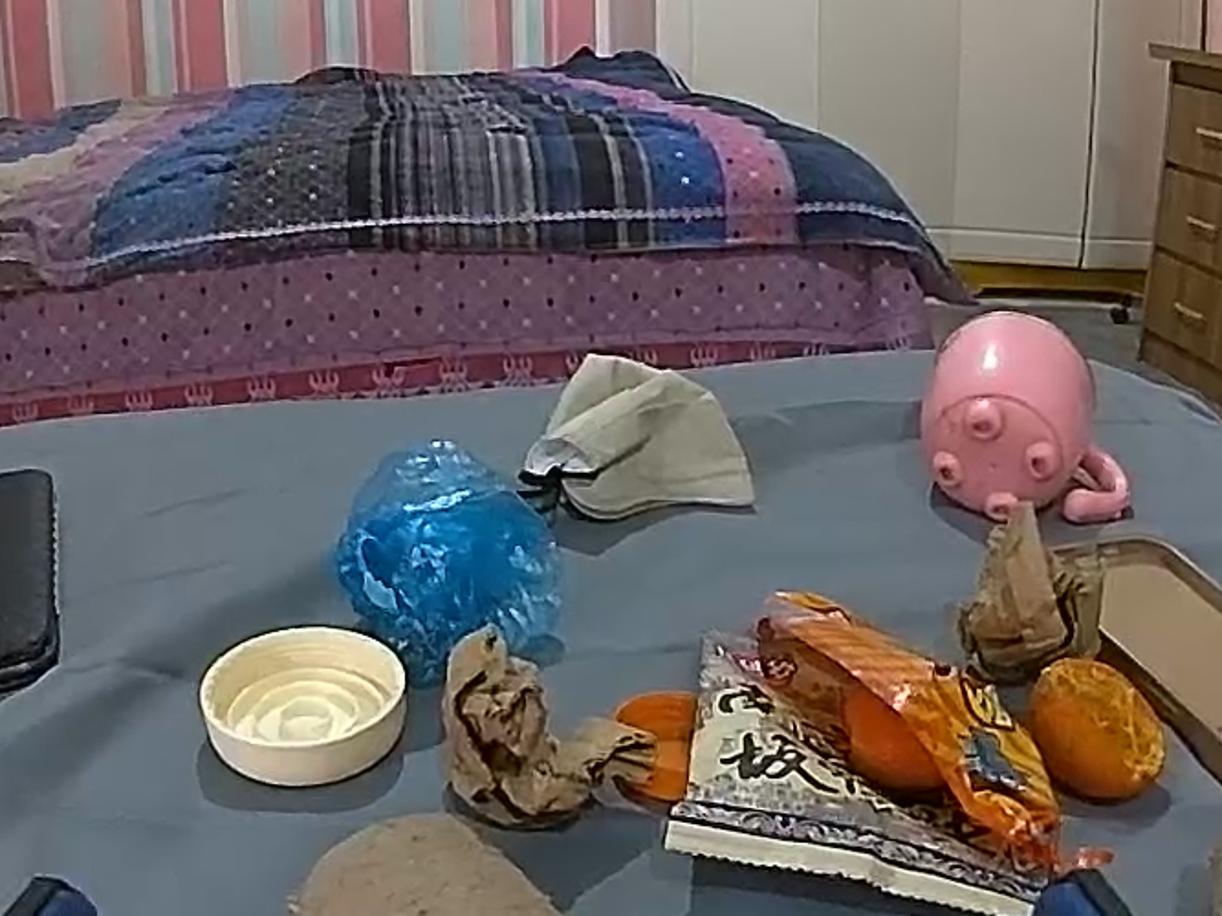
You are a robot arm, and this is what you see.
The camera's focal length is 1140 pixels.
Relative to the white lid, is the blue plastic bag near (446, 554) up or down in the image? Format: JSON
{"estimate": "up"}
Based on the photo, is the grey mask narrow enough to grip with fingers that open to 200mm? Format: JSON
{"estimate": true}
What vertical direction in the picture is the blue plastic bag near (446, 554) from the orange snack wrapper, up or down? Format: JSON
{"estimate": "up"}
